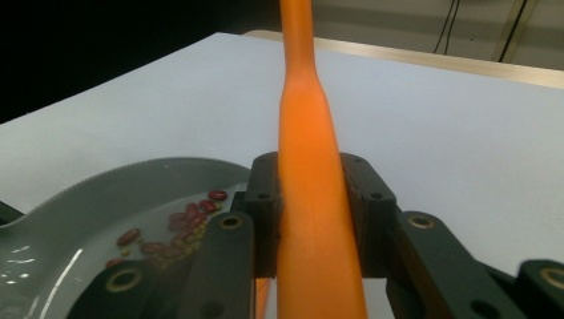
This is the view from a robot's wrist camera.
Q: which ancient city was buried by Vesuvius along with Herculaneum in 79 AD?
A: Pompeii
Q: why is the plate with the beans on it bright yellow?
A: It isn't yellow, it's grey.
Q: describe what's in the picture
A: A dark gripper holds a long orange handle-like object over a white table, with a grey dish of reddish beans and smaller yellowish bits at the left.
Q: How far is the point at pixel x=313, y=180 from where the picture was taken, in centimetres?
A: 9.2 cm
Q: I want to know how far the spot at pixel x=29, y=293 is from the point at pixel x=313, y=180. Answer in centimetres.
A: 18.6 cm
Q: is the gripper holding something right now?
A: Yes, it is.
